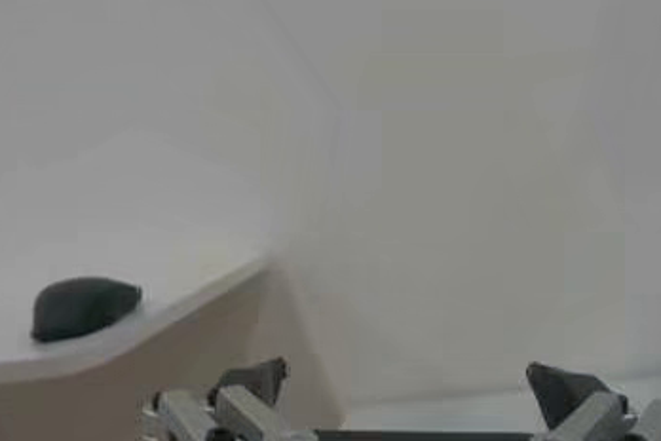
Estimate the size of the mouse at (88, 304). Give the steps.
Real span ≈ 9.2 cm
Endpoints: (35, 315), (141, 294)
Span in pixels = √((141 - 35)² + (315 - 294)²) = 108 px
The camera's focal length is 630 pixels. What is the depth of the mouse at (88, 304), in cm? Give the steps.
Distance from the camera = focal length × real span / span in pixels = 630 × 9.2 / 108 = 53.7 cm
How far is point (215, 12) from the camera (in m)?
0.728
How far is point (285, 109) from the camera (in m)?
0.732
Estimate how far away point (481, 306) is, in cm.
72.5
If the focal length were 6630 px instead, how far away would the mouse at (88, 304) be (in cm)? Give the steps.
Distance from the camera = focal length × real span / span in pixels = 6630 × 9.2 / 108 = 564.8 cm
